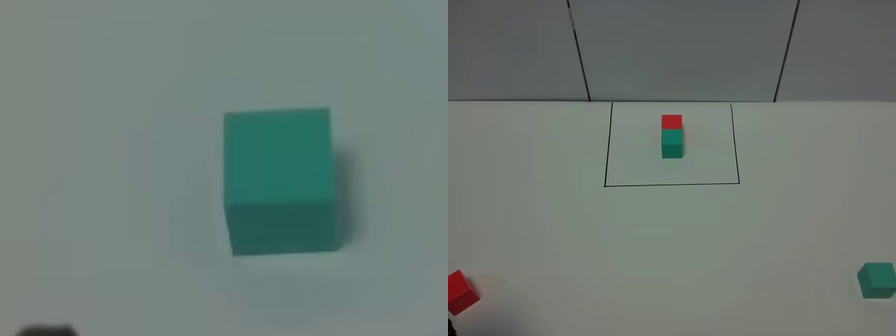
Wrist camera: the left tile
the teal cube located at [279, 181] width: 45 millimeters
